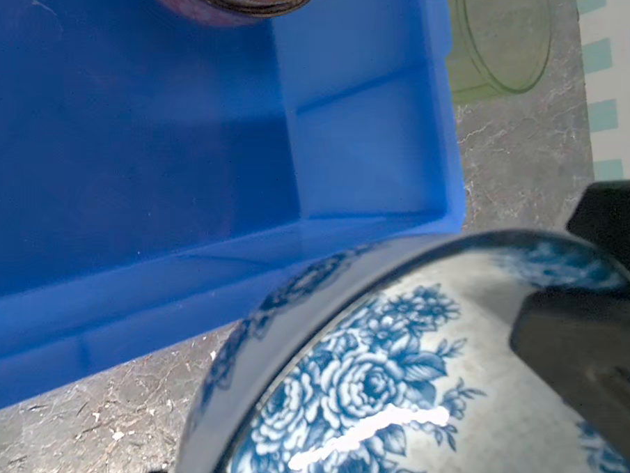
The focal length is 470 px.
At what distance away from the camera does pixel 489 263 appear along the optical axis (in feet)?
0.409

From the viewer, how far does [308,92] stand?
0.895 ft

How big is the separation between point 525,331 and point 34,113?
0.195 metres

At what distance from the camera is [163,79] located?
231mm

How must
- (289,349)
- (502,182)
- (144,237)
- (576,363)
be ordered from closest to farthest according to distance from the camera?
(289,349), (576,363), (144,237), (502,182)

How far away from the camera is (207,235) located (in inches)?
9.74

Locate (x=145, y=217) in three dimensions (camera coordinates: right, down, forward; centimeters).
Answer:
(-8.5, -0.9, 22.3)

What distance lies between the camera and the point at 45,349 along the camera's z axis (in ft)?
0.358

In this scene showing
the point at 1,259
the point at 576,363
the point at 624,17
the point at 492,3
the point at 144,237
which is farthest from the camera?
the point at 624,17

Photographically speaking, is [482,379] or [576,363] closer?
[576,363]

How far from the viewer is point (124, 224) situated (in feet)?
0.704

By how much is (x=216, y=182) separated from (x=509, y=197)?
30.0 centimetres

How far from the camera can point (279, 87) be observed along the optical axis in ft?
0.930

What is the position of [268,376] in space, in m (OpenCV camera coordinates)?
(-0.008, 0.021, 0.076)

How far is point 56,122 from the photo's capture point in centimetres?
19.2

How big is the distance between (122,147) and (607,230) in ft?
0.606

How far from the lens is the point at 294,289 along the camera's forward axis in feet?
0.306

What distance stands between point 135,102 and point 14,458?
168 millimetres

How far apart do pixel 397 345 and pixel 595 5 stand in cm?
58.0

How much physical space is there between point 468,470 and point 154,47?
0.211 meters

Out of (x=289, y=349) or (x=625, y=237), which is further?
(x=625, y=237)

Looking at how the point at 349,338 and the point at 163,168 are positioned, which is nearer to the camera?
the point at 349,338

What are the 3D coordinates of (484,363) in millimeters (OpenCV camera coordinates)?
(44, 33, 148)
